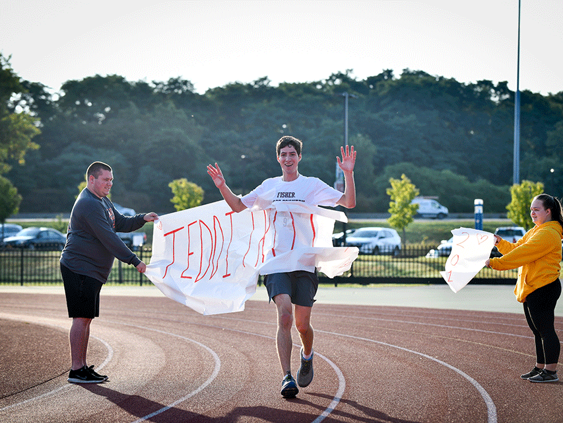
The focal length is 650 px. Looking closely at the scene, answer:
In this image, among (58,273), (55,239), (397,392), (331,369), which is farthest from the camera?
(55,239)

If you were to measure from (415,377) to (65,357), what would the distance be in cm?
449

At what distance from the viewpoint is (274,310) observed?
14.3m

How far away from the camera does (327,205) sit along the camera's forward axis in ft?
21.7

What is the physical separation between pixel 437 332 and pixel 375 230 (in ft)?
86.5

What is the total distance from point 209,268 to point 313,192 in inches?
62.7

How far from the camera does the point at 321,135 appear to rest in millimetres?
78621

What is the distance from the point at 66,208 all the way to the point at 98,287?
70.9m

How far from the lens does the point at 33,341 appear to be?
9.76 metres

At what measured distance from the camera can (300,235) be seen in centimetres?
643

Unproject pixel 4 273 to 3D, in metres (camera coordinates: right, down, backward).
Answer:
(-10.38, 2.34, -24.37)

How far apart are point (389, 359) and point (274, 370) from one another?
1.63 metres

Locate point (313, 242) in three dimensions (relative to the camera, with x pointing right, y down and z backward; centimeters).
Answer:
(33, 32, -659)

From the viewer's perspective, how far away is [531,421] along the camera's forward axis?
17.6ft

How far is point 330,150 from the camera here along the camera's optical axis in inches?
3053

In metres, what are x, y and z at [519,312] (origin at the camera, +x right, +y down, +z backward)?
(5.06, 2.15, -13.63)

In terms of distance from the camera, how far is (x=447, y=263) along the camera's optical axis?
7984 mm

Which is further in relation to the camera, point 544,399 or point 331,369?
point 331,369

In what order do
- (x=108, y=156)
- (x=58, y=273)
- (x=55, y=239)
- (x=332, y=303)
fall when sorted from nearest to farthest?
(x=332, y=303), (x=58, y=273), (x=55, y=239), (x=108, y=156)

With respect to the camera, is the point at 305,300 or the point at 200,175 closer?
the point at 305,300

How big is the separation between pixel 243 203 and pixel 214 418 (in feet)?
7.22

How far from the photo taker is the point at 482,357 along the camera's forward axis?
848 centimetres

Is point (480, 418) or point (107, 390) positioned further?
point (107, 390)
